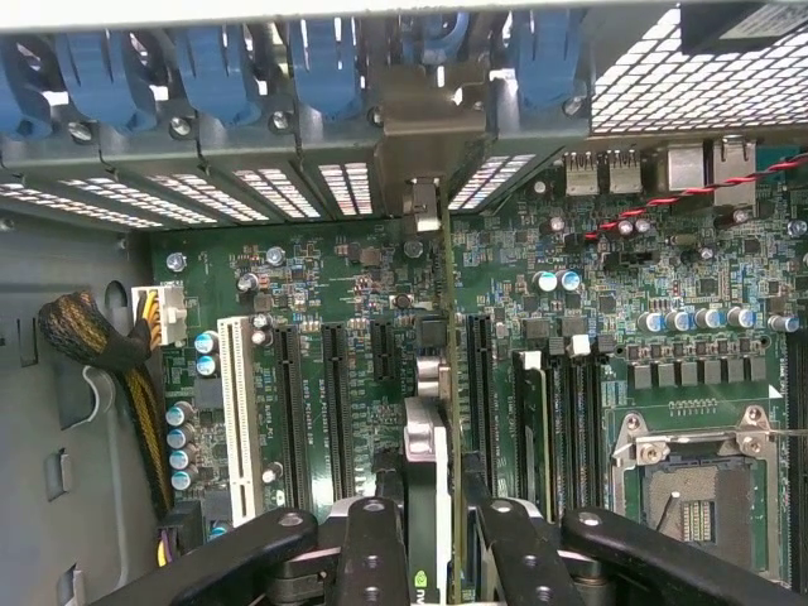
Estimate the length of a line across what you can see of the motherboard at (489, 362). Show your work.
Actual size ≈ 27.1 cm
Opposite edges: (177, 344), (788, 380)
Size in the image = √((788 - 177)² + (380 - 344)²) = 612 px
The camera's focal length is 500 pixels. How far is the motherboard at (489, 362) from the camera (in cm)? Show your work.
Depth = focal length · actual size / size in the image = 500 · 27.1 / 612 = 22.1 cm
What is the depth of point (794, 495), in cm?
22.4
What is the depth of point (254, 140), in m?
0.103
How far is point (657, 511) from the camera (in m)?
0.220
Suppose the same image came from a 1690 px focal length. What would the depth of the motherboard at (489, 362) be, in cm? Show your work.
Depth = focal length · actual size / size in the image = 1690 · 27.1 / 612 = 74.8 cm
